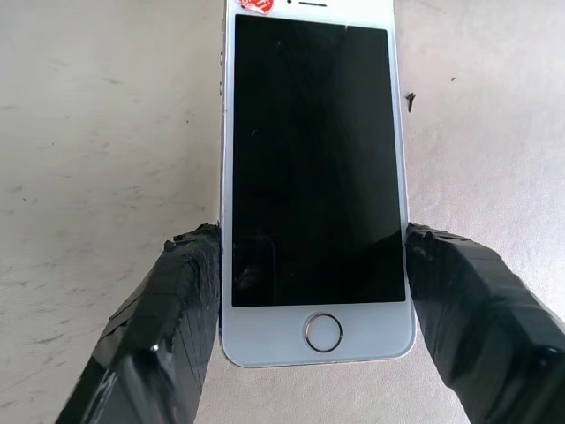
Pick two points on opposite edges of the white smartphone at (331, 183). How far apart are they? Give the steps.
Physical size ~ 5.4 cm
Endpoints: (222, 183), (405, 183)
Size in pixels = 405 - 222 = 183 px
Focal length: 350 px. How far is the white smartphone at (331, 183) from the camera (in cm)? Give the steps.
Depth = focal length * physical size / size in pixels = 350 * 5.4 / 183 = 10.3 cm
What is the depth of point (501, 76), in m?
0.142
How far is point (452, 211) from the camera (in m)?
0.133
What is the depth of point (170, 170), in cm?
11.9
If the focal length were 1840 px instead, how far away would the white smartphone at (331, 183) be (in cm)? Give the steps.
Depth = focal length * physical size / size in pixels = 1840 * 5.4 / 183 = 54.3 cm
